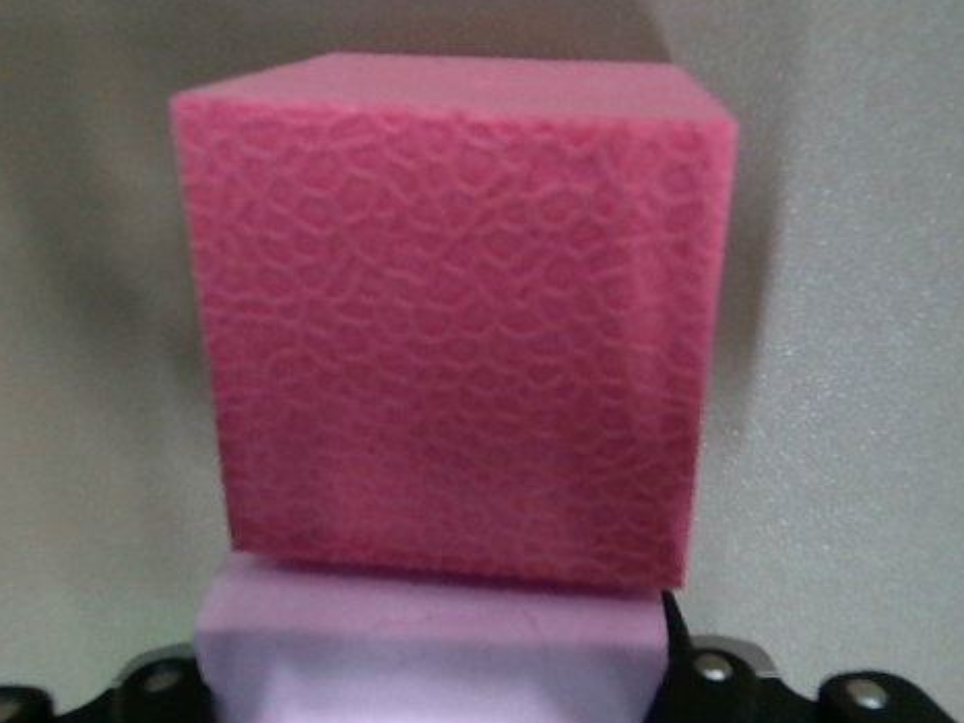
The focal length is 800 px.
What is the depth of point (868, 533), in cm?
16.2
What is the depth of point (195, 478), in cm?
18.0
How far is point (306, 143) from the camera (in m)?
0.08
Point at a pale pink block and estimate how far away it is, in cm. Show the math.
Location: (349, 680)
Edges: (202, 665), (648, 708)
Apparent size = sqrt((648 - 202)^2 + (708 - 665)^2) = 448 px
Real size ≈ 5.8 cm
Depth = focal length * real size / apparent size = 800 * 5.8 / 448 = 10.4 cm
